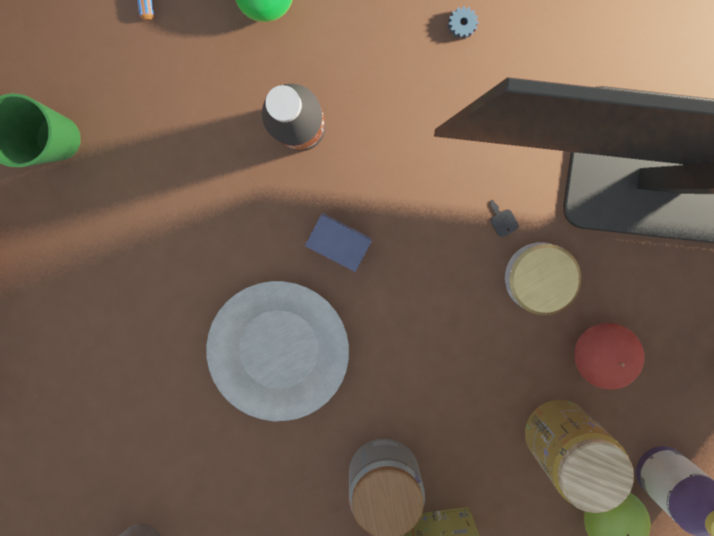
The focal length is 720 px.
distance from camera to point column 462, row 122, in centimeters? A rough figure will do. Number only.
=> 60
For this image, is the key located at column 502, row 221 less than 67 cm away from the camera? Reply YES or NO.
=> NO.
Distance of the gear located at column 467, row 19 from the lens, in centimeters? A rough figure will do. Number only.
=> 84
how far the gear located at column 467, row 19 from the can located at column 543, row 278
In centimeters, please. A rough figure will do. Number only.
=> 31
